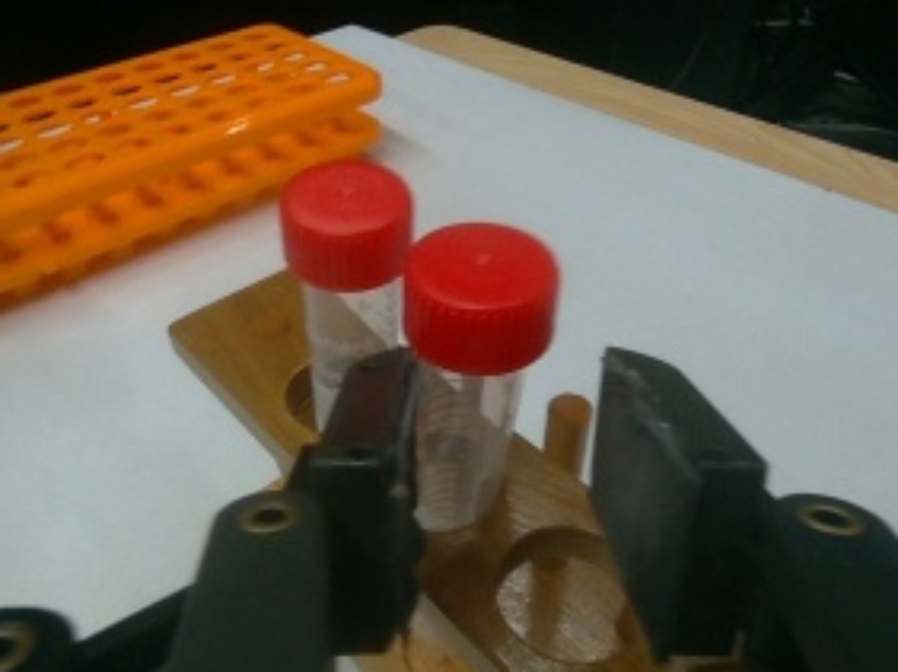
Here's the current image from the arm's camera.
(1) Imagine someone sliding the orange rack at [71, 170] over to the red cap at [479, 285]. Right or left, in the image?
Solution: Right.
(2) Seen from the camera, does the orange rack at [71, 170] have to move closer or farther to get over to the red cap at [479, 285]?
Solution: Closer.
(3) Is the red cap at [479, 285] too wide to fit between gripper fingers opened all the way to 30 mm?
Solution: No.
